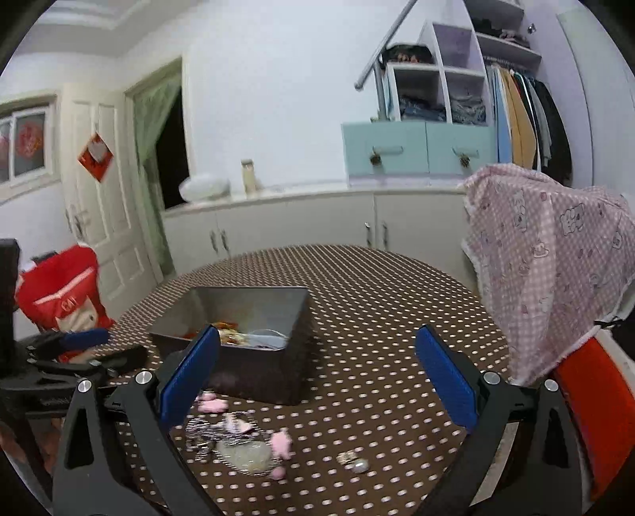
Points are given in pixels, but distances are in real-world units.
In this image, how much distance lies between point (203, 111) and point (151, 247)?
1369 mm

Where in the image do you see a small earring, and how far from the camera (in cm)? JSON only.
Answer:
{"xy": [353, 463], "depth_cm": 12.2}

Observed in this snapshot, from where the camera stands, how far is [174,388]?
0.202 feet

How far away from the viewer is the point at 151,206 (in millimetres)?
1956

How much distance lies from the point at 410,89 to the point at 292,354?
1455mm

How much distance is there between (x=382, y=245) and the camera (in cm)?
101.1

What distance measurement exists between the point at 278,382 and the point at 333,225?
887 mm

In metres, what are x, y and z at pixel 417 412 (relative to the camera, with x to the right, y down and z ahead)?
(0.080, 0.122, 0.156)

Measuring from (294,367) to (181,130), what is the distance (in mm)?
2262

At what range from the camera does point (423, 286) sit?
1.091 feet

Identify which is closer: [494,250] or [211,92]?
[494,250]

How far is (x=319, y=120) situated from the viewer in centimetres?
126.1

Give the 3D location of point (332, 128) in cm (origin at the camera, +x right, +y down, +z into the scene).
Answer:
(8.9, -75.3, 126.8)

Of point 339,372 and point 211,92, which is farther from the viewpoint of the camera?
point 211,92

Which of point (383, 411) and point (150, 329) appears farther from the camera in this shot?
point (150, 329)

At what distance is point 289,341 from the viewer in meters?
0.167

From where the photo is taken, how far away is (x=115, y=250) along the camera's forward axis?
1.490m

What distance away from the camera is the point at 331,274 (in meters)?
0.405
